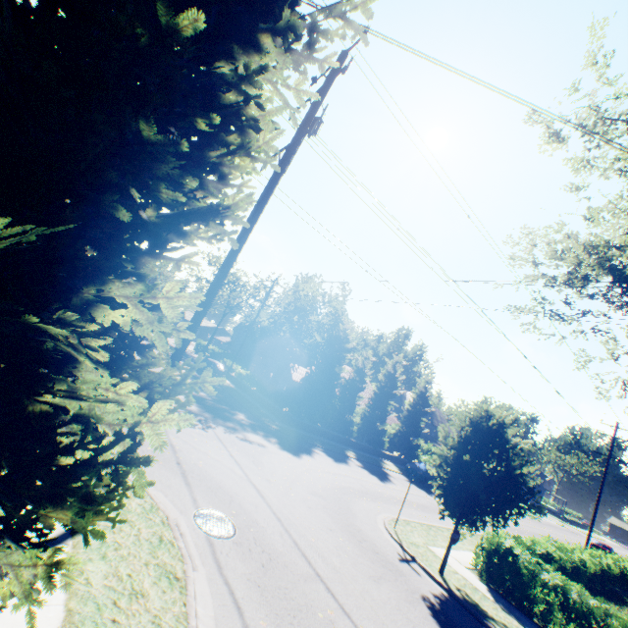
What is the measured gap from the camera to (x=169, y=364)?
12.3 ft

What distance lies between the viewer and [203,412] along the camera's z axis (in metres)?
17.5

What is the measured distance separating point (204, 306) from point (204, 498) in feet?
18.9

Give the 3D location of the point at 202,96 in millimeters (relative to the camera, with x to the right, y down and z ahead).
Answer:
(-1263, -2465, 3561)

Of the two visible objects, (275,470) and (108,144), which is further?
(275,470)

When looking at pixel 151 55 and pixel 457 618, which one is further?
pixel 457 618

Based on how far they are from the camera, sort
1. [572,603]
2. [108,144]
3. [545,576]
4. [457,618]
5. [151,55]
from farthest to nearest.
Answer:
[545,576] → [572,603] → [457,618] → [151,55] → [108,144]

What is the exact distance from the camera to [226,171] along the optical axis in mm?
4055

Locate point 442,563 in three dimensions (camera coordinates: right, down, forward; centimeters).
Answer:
(449, 875, 1100)

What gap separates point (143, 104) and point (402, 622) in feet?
36.0

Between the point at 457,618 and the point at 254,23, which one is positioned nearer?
the point at 254,23

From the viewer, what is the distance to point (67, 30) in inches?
97.3

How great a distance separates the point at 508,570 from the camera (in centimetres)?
1159

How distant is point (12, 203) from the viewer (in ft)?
8.09

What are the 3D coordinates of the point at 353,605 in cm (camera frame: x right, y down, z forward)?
(91, 669, 719)

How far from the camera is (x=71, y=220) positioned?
8.18 ft

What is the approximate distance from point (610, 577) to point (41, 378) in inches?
1364

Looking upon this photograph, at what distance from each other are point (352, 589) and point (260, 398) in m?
23.1

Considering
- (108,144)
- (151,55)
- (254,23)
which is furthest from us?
(254,23)

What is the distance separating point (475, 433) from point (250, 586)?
9091mm

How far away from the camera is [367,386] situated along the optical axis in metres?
31.5

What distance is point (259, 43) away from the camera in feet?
12.3

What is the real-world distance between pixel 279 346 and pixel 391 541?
781 inches
